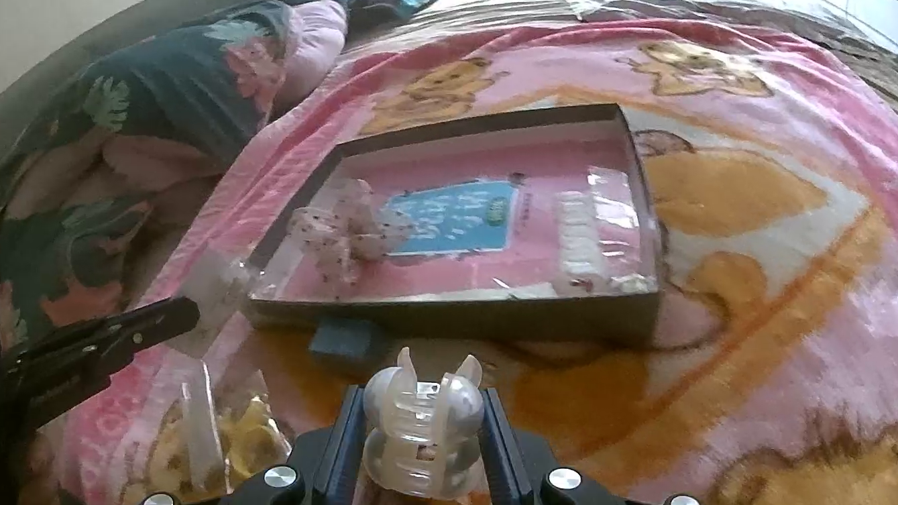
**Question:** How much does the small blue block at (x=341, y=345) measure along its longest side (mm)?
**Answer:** 48 millimetres

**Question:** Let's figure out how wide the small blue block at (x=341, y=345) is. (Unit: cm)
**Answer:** 3.1 centimetres

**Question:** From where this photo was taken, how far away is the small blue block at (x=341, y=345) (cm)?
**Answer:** 24.4 centimetres

